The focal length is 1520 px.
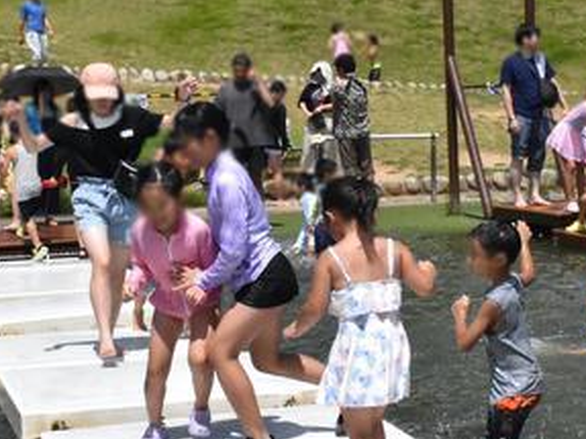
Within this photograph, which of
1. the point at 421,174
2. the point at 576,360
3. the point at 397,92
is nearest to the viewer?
the point at 576,360

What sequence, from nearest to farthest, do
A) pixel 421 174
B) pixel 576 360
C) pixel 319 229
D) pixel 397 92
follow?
1. pixel 576 360
2. pixel 319 229
3. pixel 421 174
4. pixel 397 92

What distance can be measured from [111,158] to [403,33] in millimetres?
26429

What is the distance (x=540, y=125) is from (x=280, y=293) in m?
11.6

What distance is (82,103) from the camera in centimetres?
931

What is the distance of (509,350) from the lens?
7933 mm

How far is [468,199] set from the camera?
2124 centimetres

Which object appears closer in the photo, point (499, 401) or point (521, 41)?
point (499, 401)

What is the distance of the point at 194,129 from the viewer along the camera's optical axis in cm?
718

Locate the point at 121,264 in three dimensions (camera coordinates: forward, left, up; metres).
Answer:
(10.02, 1.11, -0.29)

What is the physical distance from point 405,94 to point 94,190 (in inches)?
752

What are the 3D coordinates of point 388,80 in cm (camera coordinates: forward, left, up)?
(3149, -199, 287)

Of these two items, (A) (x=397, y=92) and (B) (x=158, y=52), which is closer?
(A) (x=397, y=92)

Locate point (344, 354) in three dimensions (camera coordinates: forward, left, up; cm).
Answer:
(649, -22, -57)

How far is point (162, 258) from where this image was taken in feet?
25.5

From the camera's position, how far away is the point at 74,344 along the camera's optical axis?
1129cm

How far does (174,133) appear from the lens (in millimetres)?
7300

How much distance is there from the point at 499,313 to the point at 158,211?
1.81m

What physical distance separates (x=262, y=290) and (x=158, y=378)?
0.98m

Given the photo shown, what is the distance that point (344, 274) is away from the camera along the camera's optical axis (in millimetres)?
6535

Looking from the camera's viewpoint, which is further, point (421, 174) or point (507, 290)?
point (421, 174)

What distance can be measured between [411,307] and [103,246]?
3987mm

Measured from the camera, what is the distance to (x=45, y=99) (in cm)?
1027
